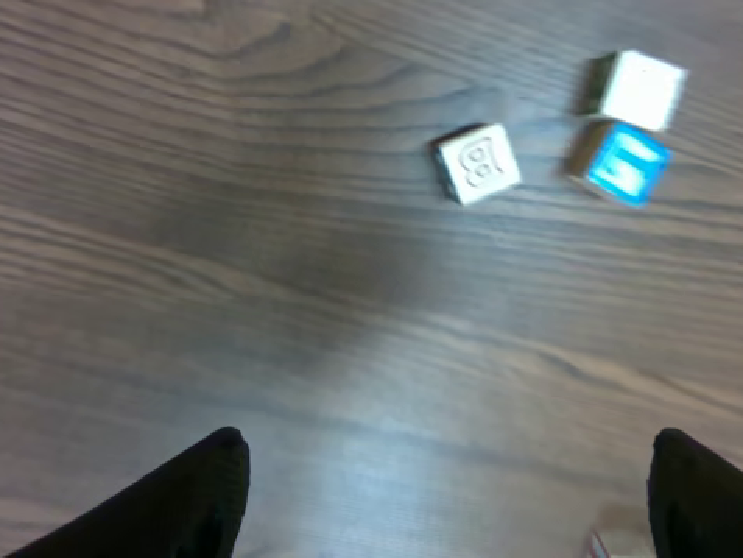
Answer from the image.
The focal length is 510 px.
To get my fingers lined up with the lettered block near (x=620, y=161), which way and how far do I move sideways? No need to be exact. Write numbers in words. right eight centimetres
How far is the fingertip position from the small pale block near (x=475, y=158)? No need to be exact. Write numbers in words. sixteen centimetres
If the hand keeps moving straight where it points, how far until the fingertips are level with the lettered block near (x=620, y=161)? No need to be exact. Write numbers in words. seventeen centimetres
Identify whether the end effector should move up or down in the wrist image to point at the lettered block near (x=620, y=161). up
